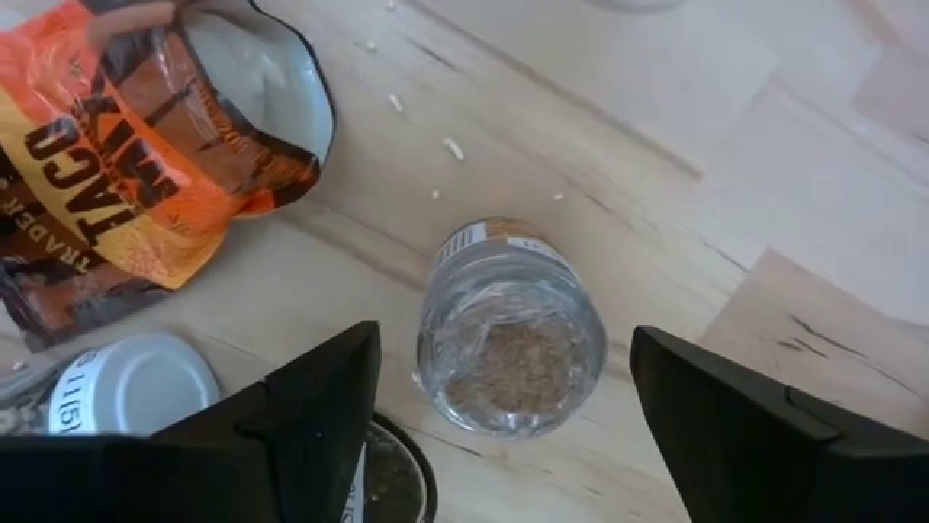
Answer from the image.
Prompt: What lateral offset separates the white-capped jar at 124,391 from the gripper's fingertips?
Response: Looks like 10.0 centimeters to the left.

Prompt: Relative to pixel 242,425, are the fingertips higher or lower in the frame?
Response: In the frame, the fingertips appear higher than pixel 242,425.

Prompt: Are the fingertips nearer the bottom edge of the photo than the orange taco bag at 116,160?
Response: Yes.

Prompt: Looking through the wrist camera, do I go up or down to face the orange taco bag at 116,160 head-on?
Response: Up, in the camera frame.

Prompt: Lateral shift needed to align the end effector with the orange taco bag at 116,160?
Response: For the orange taco bag at 116,160: 10.3 centimeters to the left.

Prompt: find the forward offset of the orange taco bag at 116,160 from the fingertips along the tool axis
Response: Estimated 2.9 centimeters.

